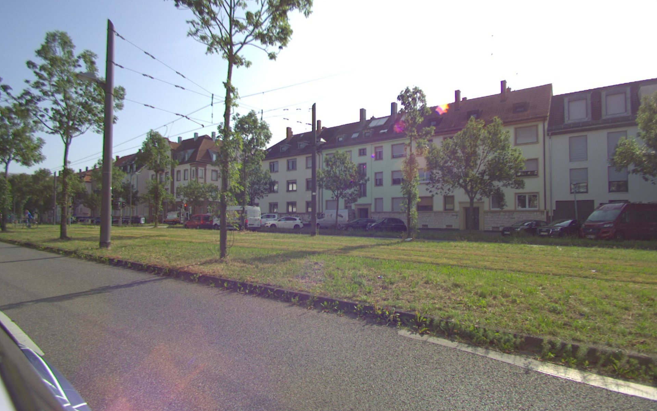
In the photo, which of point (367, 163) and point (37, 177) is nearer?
point (367, 163)

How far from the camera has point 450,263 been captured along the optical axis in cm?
895

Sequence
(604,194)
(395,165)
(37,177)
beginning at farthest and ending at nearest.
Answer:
(37,177) > (395,165) > (604,194)

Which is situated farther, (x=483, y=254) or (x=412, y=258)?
(x=483, y=254)

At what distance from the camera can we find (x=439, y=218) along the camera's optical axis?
37.5 m

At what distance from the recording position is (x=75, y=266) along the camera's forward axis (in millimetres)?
10152

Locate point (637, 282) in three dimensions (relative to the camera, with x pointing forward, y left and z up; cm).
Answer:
(626, -557, -135)

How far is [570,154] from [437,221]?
1332 cm

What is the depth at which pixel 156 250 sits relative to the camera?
515 inches

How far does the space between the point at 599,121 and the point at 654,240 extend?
51.0 feet

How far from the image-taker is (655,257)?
1057 centimetres

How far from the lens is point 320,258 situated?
9868mm

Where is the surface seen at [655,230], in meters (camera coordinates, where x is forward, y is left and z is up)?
(20.67, -19.43, -1.42)

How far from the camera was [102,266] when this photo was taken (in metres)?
9.76

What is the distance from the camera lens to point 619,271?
7.67m

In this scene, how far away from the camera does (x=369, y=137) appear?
1739 inches

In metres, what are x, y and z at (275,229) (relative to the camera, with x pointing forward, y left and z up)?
(37.29, 5.83, -2.49)

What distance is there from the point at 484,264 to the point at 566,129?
28720 mm

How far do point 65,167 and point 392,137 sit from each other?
32.6 metres

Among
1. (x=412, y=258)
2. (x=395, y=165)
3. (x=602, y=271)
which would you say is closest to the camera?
(x=602, y=271)

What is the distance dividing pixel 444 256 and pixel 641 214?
18.2 metres

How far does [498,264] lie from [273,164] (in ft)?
154

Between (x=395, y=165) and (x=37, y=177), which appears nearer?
(x=395, y=165)
